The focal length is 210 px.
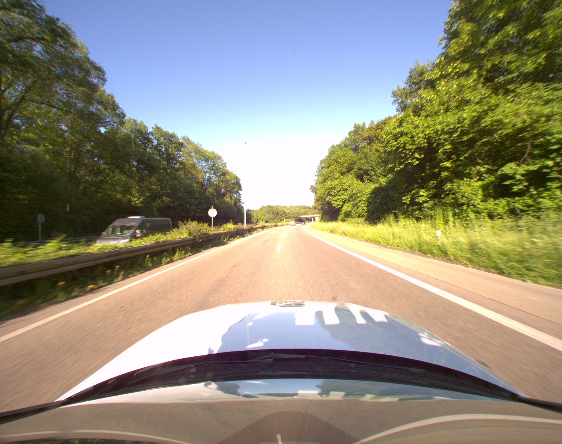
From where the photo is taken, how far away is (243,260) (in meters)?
8.60

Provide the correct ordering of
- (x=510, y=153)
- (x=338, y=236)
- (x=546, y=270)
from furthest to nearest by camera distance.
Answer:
(x=338, y=236) → (x=510, y=153) → (x=546, y=270)

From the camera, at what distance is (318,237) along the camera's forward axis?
67.8 ft

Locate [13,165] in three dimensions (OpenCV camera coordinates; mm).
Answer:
(-21131, -4255, 16363)

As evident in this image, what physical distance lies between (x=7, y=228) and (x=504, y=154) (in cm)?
3532

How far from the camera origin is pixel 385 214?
72.9ft

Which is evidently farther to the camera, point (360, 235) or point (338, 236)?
point (338, 236)

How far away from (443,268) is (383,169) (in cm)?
1463

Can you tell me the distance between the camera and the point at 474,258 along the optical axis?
7.04 m

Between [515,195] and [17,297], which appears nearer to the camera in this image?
[17,297]

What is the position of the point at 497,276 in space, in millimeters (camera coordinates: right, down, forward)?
(5853, 1503, 5777)

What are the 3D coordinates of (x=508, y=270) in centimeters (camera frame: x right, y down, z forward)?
(629, 139, 590)

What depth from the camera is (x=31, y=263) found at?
410 cm

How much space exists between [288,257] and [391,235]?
8.09 meters

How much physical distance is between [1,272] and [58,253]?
3.39 ft

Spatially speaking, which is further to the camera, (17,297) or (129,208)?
(129,208)

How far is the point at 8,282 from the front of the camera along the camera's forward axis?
3.72 m

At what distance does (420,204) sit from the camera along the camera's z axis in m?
17.1

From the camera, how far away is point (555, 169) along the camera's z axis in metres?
8.17

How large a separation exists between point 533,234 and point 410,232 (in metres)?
6.93

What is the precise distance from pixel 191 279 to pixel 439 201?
53.7ft

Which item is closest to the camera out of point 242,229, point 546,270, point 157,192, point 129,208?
point 546,270

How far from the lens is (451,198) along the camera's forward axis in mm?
14676
